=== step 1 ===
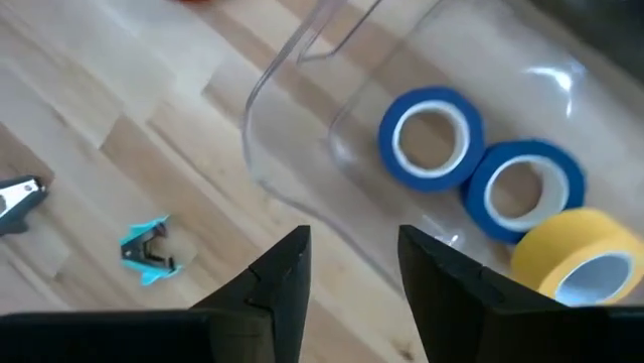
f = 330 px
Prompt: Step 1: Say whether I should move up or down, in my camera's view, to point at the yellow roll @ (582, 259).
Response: Down.

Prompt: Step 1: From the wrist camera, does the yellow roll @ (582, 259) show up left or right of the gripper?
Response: Right.

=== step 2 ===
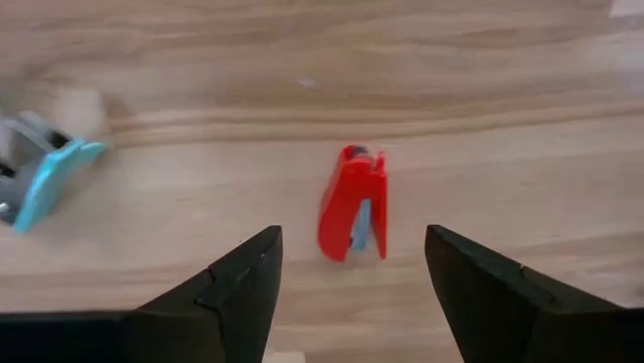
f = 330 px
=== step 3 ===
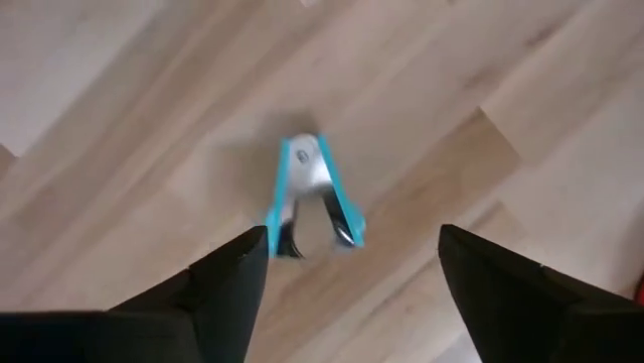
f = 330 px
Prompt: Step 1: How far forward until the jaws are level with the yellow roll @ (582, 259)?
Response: 4.2 cm.

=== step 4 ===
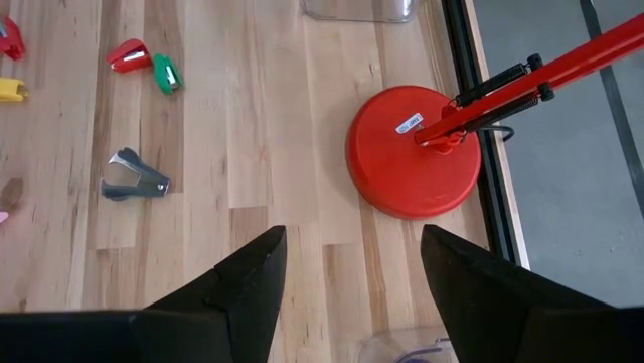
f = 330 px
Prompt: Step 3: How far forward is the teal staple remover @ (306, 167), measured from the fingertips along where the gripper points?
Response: 4.1 cm.

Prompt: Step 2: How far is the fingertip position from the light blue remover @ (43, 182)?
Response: 10.4 cm.

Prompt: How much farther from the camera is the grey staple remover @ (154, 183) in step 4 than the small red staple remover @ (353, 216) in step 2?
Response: 18.8 cm.

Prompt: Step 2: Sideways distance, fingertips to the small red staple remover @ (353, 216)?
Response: Left: 0.1 cm.

